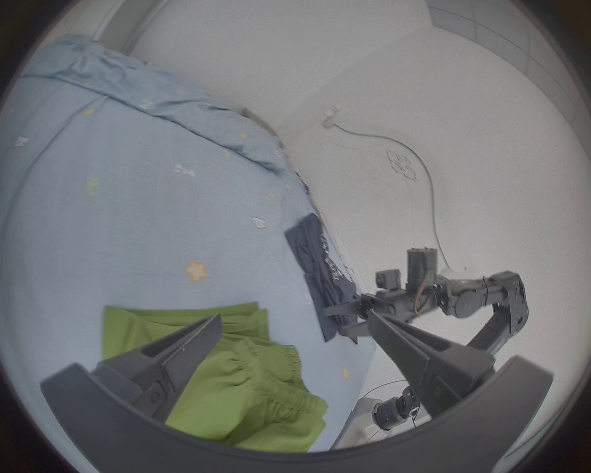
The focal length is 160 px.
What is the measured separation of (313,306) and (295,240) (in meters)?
0.22

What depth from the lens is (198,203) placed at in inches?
11.86

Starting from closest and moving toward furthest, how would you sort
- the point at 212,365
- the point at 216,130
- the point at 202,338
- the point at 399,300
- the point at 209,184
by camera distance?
the point at 202,338
the point at 212,365
the point at 399,300
the point at 209,184
the point at 216,130

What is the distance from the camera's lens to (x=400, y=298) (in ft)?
0.71

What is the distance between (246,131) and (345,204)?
0.63 meters

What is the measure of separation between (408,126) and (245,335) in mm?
1179

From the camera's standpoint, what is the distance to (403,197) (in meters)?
0.70

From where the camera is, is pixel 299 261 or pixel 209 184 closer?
pixel 209 184

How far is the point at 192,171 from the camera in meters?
0.33

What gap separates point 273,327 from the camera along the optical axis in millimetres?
282

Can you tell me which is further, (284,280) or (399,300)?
(284,280)

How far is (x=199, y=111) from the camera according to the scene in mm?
409

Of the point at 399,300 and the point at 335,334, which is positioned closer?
the point at 399,300

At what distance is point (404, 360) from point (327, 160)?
1097 mm

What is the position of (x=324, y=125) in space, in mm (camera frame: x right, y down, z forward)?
(222, -823, 1032)

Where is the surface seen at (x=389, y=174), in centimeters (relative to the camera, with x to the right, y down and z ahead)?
(50.7, -33.3, 74.6)

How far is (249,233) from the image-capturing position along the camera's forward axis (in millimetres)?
384

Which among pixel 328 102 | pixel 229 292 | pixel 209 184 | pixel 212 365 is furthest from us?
pixel 328 102

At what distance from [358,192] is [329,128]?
0.57 meters

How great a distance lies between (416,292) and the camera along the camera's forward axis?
8.62 inches

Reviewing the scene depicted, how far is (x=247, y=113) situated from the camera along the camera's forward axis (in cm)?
111.9

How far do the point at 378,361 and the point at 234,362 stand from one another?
68.4 centimetres

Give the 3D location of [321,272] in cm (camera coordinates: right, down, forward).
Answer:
(8.4, 11.5, 50.2)
